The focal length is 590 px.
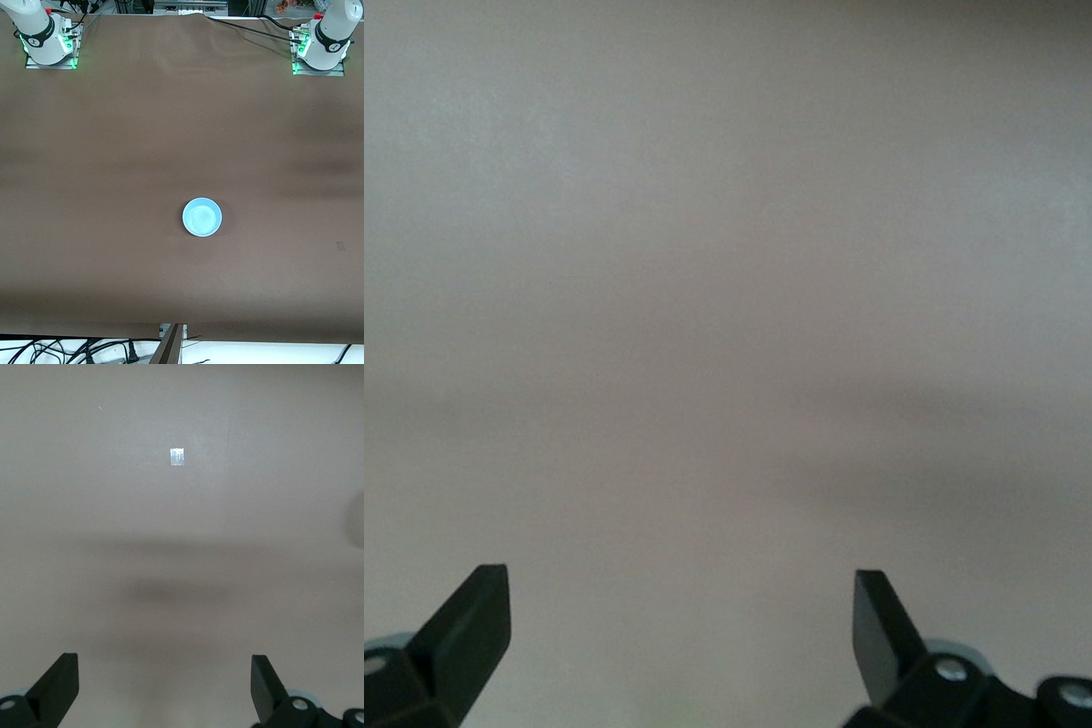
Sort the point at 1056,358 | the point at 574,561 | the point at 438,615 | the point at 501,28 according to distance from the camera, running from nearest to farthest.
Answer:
the point at 438,615 < the point at 501,28 < the point at 1056,358 < the point at 574,561

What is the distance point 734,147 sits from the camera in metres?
0.531

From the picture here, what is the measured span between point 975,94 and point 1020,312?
0.672 feet

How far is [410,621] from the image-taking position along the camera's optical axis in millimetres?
623

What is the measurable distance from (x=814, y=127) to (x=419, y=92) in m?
0.356

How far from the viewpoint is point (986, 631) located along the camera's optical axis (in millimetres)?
627

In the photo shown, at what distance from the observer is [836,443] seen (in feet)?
1.923

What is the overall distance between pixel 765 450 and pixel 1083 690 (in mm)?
494

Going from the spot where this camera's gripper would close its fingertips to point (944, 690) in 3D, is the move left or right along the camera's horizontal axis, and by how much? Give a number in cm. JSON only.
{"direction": "right", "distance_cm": 4.8}

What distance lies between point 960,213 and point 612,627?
1.801 ft

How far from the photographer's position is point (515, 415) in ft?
1.901

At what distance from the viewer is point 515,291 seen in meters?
0.556

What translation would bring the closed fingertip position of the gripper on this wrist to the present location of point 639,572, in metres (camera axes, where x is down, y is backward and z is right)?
(0.158, -0.449, -0.082)

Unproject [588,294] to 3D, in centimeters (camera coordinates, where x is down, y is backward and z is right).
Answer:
(-6.7, -55.6, -13.3)

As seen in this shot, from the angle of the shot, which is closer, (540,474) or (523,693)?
(540,474)

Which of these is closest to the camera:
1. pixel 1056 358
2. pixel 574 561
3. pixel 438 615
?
pixel 438 615

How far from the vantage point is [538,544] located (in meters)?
0.606

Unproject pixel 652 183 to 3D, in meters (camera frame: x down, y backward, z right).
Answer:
(-0.164, -0.536, -0.069)

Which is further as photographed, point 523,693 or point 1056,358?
point 523,693

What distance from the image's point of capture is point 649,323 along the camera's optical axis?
22.12 inches

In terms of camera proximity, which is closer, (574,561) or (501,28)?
(501,28)

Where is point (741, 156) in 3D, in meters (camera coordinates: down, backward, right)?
(-0.188, -0.533, 0.012)

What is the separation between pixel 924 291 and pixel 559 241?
13.62 inches

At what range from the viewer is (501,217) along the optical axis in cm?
54.2

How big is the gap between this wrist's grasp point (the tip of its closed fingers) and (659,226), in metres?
0.427

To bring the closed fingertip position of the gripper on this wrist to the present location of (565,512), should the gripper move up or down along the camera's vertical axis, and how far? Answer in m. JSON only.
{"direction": "down", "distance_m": 0.091}

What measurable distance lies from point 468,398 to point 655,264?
0.755ft
